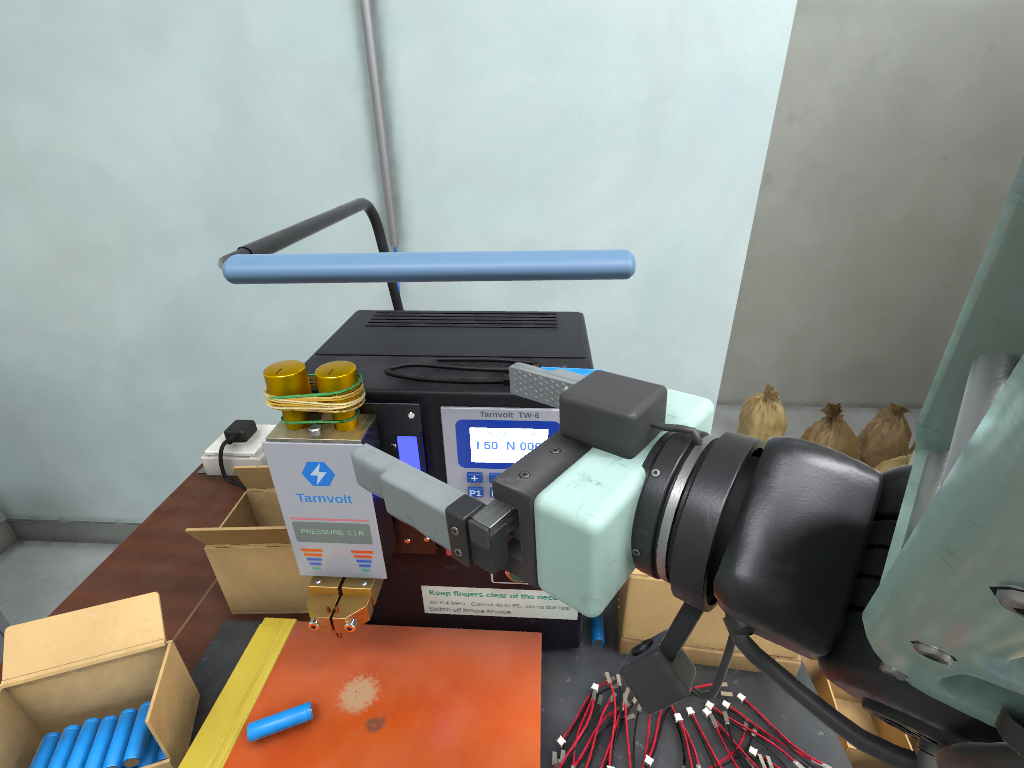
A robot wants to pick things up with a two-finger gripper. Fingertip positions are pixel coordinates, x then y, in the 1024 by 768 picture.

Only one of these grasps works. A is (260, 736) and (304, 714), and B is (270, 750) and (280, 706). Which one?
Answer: B

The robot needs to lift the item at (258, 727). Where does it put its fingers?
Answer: [[281, 746], [283, 705]]

